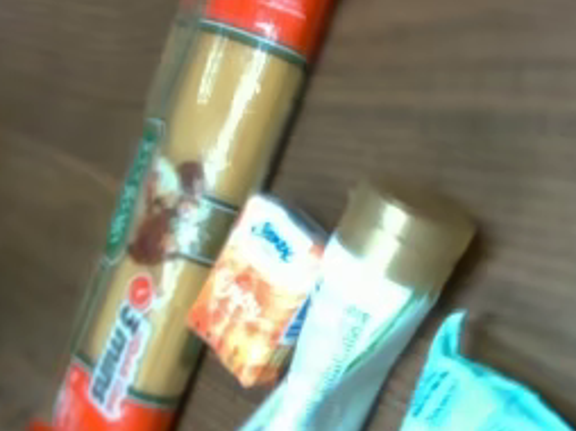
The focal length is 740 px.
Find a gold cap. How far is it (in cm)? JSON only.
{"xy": [404, 227], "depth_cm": 26.5}
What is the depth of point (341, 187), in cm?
34.2
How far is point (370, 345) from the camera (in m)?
0.279
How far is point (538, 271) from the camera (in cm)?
28.7
